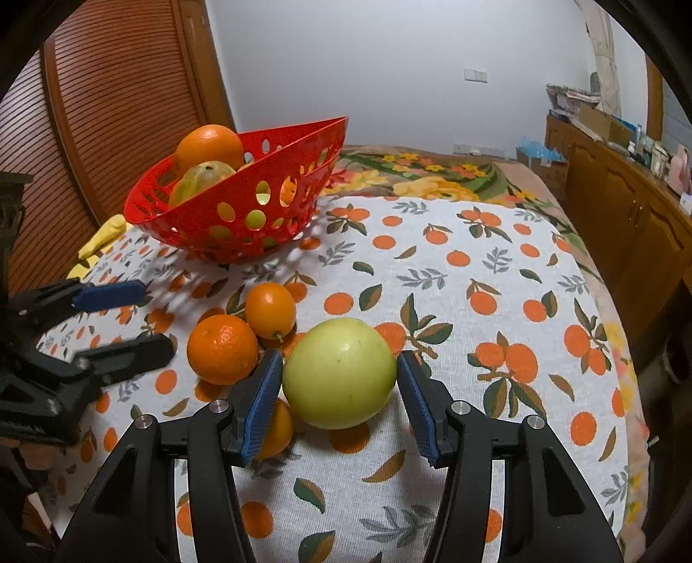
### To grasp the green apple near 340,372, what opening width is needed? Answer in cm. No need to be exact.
5 centimetres.

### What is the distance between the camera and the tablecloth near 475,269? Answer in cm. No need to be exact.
19 centimetres.

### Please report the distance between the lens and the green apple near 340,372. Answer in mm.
100 millimetres.

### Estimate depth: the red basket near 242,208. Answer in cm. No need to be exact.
16 centimetres.

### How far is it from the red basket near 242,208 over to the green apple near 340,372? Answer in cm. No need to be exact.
12 centimetres.

